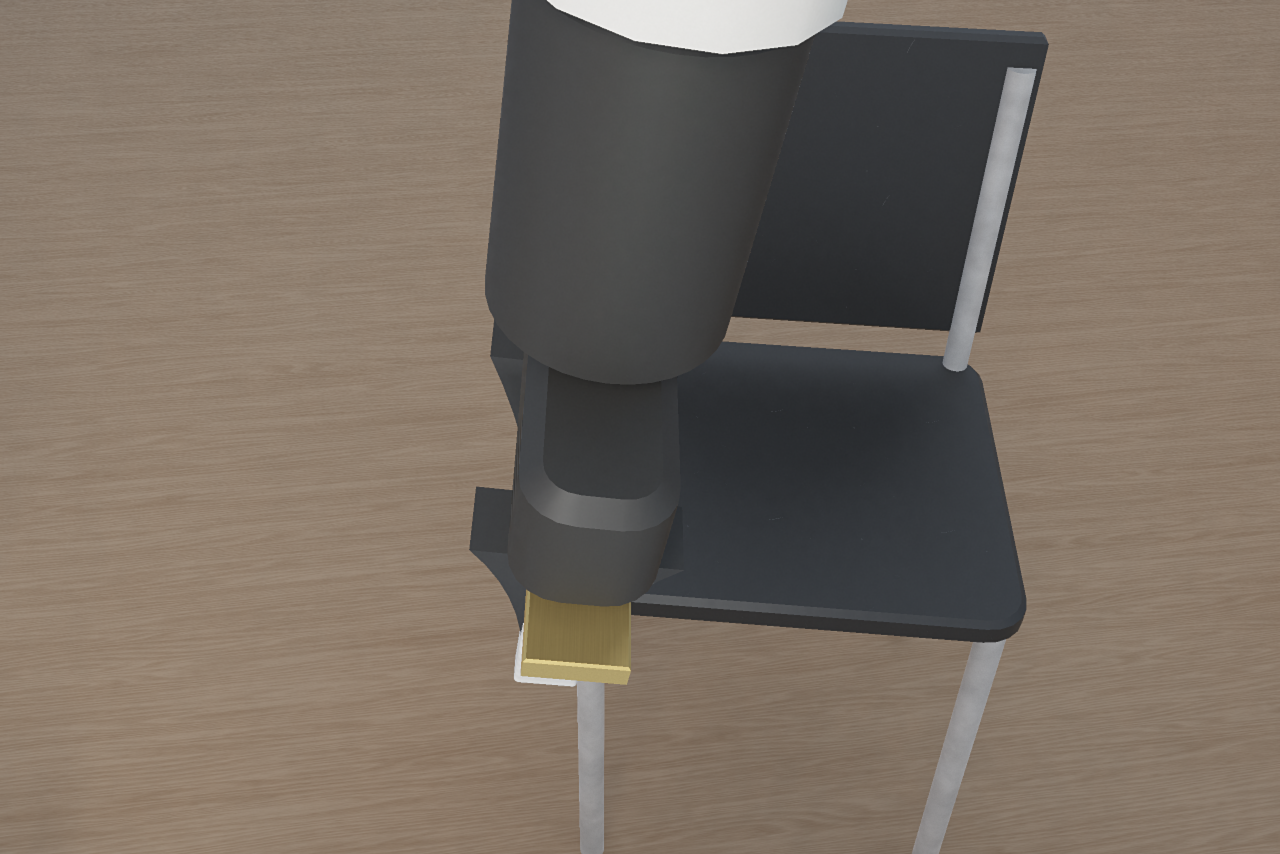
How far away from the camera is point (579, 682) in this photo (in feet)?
4.138

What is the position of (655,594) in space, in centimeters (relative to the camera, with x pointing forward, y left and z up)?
(116.2, -1.4, -15.6)

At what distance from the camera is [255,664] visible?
1.670 meters

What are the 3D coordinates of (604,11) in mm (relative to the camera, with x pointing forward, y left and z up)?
(176, 5, 58)

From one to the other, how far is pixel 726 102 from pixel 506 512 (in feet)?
0.346

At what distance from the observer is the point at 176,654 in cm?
168.1

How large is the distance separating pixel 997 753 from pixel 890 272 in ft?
2.116

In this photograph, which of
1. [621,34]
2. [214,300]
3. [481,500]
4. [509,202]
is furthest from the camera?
[214,300]

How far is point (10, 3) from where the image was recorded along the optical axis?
3.387m

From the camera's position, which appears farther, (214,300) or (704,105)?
(214,300)

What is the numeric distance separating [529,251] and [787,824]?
1.393 metres

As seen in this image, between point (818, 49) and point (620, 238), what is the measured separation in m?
1.083

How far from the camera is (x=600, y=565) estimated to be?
22.7 centimetres

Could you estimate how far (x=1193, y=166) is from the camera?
9.204 ft

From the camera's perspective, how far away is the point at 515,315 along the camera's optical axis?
231 mm

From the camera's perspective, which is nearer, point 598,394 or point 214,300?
point 598,394

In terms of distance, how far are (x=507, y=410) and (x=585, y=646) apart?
1871mm

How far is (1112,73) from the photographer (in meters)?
3.181

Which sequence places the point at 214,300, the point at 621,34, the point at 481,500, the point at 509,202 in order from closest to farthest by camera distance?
the point at 621,34 < the point at 509,202 < the point at 481,500 < the point at 214,300

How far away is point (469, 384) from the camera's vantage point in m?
2.145

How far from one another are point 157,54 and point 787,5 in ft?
10.961

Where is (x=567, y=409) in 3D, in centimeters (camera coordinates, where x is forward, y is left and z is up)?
(23.1, 1.3, 0.3)

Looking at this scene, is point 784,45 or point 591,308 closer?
point 784,45
